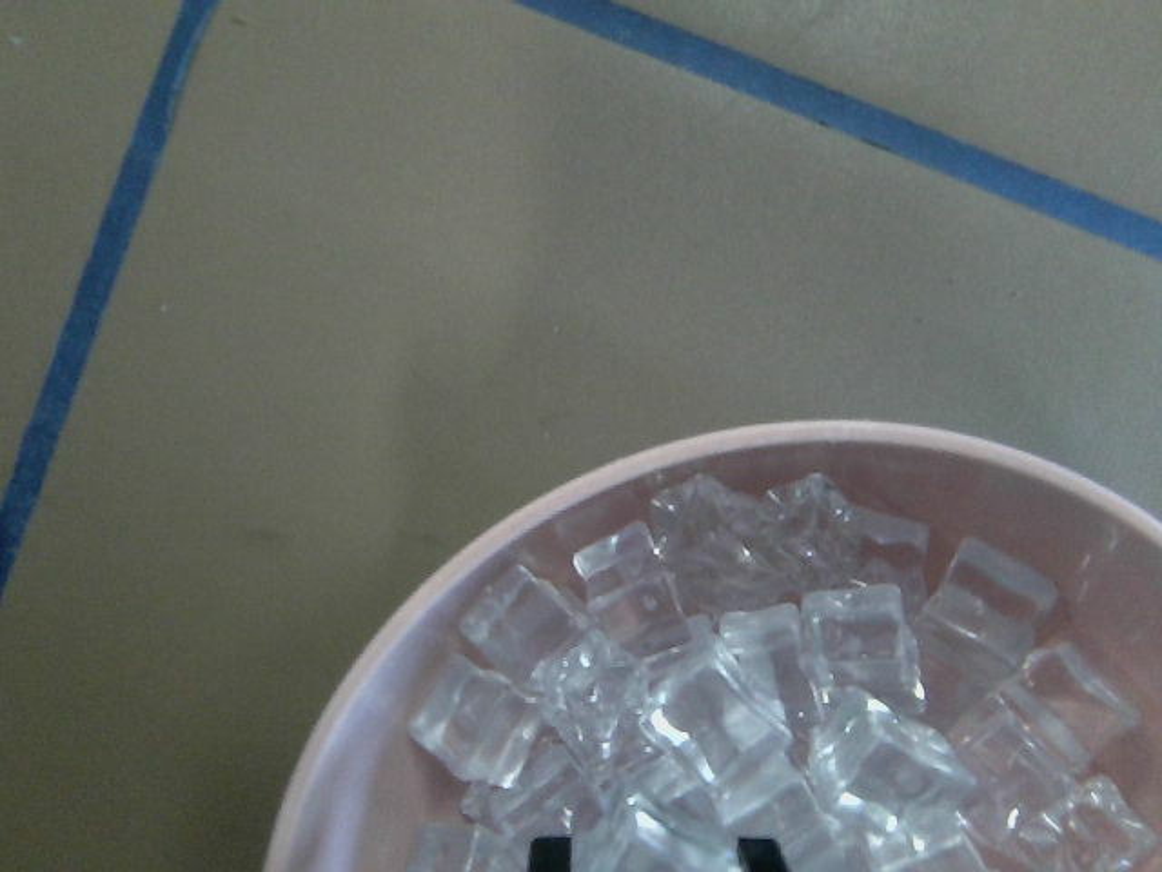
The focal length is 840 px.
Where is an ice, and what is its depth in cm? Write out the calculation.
Position in the image: (474, 722)
Endpoints: (429, 695), (524, 755)
Apparent span = √((524 − 429)² + (755 − 695)²) = 112 px
True span ≈ 2.7 cm
Distance = focal length × true span / apparent span = 840 × 2.7 / 112 = 20.2 cm
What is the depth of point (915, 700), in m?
0.186
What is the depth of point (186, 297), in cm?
24.0
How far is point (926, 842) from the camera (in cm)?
18.2
